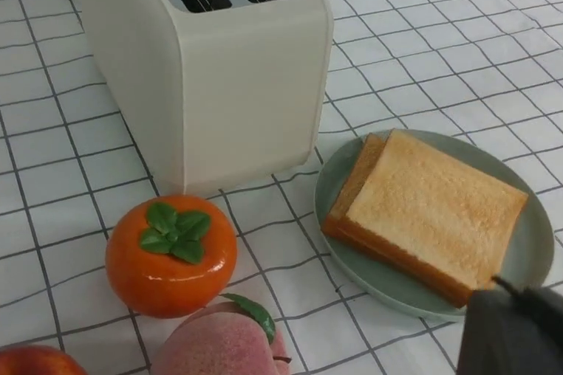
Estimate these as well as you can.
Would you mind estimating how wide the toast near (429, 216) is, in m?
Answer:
Maybe 0.120 m.
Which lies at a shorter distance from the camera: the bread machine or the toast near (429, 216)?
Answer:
That would be the bread machine.
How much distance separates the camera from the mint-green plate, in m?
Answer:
Roughly 0.465 m.
